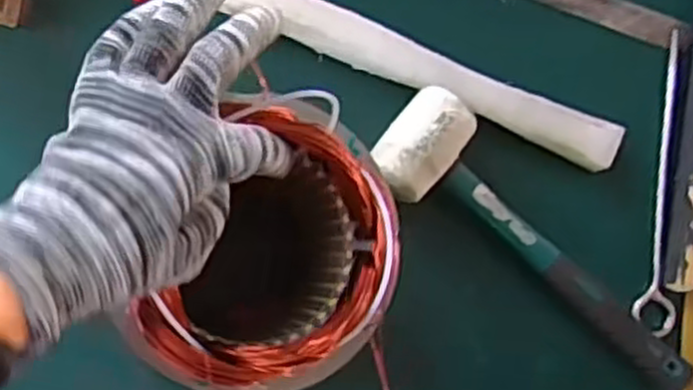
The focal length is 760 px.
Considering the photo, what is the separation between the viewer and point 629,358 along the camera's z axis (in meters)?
0.57

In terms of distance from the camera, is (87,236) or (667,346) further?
(667,346)

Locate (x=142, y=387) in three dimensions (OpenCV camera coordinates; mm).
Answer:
(-147, 138, 519)

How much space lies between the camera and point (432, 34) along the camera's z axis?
59.4cm

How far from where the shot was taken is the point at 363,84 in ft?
1.83

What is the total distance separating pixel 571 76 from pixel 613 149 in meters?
0.06

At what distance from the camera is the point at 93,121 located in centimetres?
31.3

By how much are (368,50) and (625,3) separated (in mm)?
191

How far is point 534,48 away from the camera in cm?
60.4

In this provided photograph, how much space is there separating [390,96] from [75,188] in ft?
1.00

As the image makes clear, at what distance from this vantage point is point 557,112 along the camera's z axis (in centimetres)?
58.9

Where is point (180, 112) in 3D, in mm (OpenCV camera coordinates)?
(-69, -34, 314)

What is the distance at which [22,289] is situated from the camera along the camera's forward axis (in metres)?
0.26

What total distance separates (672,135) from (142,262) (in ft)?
1.47

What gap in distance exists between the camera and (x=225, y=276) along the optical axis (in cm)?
53.7

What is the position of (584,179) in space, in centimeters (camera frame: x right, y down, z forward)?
(16.5, -0.8, 60.2)

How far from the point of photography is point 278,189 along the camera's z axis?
52.9 cm

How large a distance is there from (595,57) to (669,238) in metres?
0.14

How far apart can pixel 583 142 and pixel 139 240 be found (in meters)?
0.39
